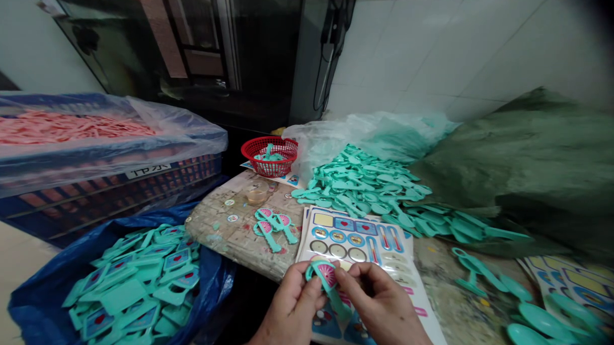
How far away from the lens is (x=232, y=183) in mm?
481

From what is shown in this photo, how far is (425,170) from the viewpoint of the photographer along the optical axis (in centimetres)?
57.1

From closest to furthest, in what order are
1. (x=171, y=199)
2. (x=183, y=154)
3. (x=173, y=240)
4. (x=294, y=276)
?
(x=294, y=276)
(x=173, y=240)
(x=183, y=154)
(x=171, y=199)

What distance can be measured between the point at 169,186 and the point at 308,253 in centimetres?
63.9

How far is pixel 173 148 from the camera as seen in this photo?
1.615 feet

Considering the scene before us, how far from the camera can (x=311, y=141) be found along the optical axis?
0.460 metres

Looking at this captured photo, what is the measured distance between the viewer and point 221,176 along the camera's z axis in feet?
2.868

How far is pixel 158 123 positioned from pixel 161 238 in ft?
1.957

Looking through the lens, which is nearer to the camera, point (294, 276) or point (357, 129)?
point (294, 276)

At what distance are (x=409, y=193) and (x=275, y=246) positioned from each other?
0.426 m

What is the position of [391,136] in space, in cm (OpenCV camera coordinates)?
(30.2, -17.1, 63.1)

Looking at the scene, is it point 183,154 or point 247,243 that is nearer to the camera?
point 247,243

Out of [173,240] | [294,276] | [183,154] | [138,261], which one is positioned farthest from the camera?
[183,154]

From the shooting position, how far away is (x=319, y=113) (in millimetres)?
1095

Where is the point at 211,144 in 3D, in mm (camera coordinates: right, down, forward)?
(-356, -137, 553)

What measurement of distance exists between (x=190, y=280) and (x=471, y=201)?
0.668 meters

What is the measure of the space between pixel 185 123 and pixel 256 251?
70.1 cm

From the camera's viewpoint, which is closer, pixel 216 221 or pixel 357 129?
pixel 216 221

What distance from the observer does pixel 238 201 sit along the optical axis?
0.421 m

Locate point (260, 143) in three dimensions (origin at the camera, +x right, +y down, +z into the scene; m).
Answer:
(-0.163, -0.131, 0.535)

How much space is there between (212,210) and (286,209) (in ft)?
0.636

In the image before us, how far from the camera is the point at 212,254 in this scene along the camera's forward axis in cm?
31.1

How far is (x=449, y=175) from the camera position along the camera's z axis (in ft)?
1.614
